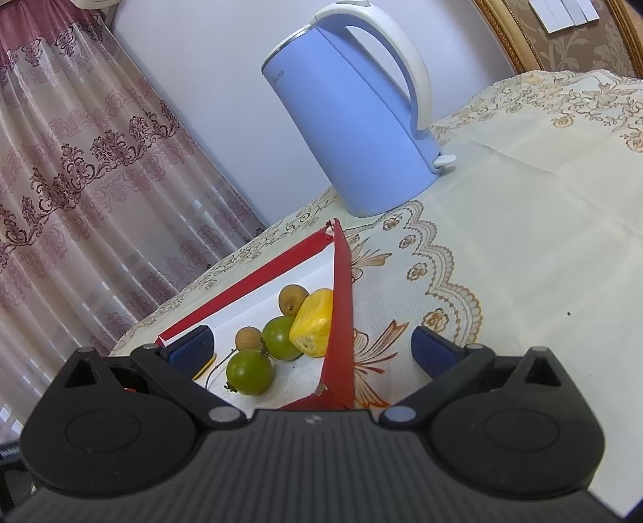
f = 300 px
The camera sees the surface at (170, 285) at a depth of 108.7 cm.
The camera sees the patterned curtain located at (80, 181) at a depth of 88.3 cm.
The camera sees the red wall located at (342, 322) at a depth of 18.2 cm.
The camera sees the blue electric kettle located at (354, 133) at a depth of 30.4 cm.
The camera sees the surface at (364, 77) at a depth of 27.3 cm.
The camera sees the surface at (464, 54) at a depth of 59.7 cm.
